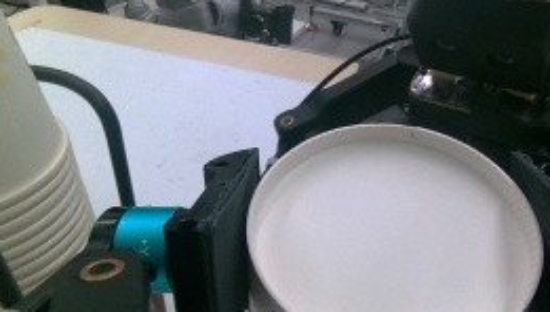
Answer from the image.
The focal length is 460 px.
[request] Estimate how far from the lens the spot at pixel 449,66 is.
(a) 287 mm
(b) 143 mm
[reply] b
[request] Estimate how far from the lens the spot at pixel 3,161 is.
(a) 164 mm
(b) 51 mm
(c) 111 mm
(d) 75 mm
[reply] a
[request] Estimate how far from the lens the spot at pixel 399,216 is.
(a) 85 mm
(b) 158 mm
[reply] a
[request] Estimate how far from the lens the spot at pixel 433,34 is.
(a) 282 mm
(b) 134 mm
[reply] b
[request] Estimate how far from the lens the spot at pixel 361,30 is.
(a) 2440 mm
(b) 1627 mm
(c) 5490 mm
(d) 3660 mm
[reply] a
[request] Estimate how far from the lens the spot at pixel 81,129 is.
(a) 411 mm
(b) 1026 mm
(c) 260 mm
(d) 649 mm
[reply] a
